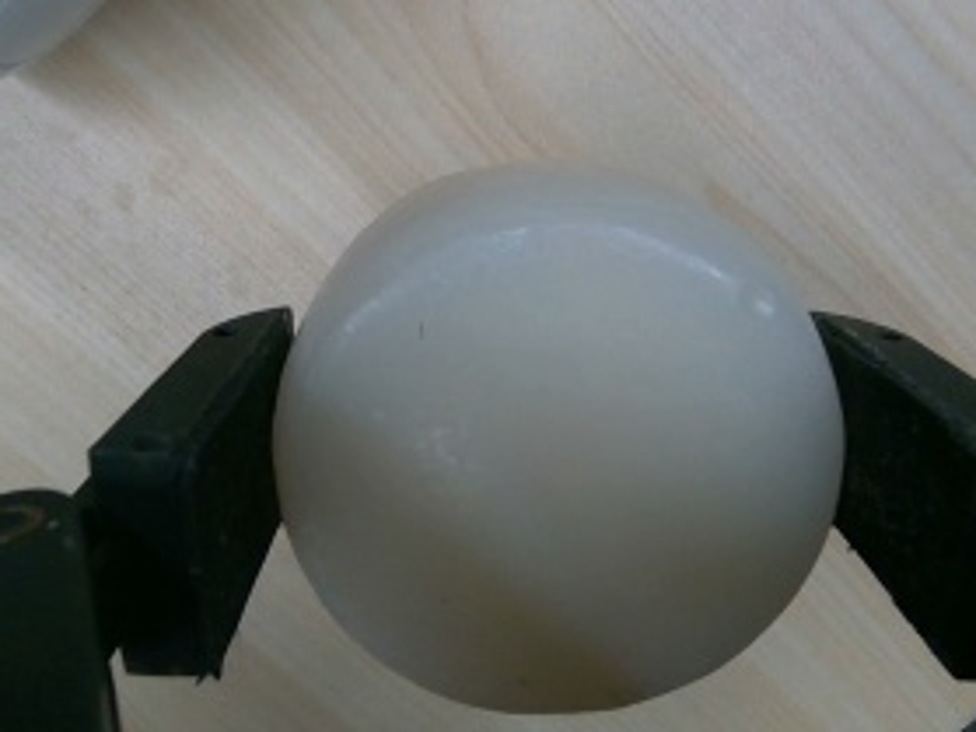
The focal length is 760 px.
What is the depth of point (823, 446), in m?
0.080
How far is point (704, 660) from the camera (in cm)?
8.3
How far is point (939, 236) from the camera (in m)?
0.165
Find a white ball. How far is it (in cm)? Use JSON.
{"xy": [561, 422], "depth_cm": 7.7}
